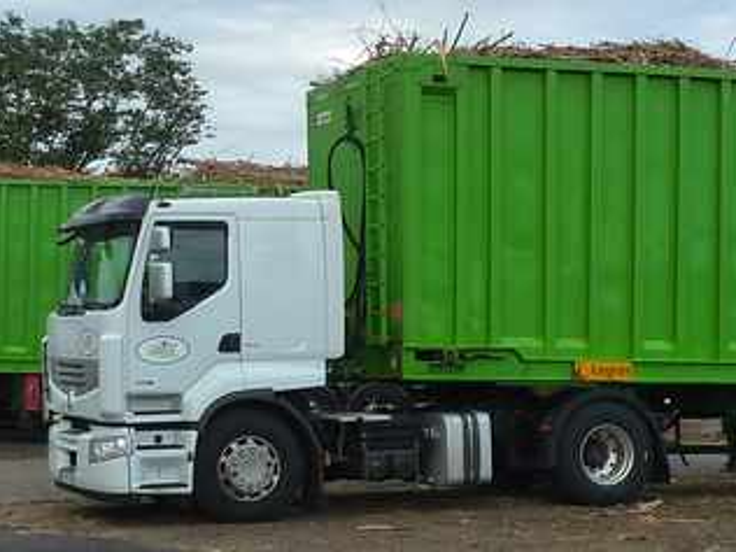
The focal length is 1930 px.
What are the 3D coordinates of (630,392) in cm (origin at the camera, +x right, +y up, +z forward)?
(176, -79, 1320)

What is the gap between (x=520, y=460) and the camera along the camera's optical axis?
13081 mm

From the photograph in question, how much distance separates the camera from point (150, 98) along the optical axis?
4918cm

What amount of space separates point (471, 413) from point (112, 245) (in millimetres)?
2622

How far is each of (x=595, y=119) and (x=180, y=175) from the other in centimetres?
1075

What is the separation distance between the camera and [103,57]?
48446mm

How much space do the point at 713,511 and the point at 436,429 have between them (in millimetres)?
1896

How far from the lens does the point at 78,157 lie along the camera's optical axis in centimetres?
4775

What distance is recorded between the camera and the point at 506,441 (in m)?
13.1

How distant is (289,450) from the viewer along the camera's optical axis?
39.4ft

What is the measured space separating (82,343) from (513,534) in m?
2.88

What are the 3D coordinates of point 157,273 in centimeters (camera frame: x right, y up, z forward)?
(-125, 1, 1140)

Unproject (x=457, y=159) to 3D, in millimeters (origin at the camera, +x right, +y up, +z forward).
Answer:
(568, 742, 12385)

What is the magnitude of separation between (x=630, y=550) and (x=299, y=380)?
247 centimetres

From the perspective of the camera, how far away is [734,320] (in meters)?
13.4

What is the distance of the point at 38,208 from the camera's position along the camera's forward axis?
2087 cm

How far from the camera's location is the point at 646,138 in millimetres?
13058

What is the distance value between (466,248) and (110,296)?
7.62ft
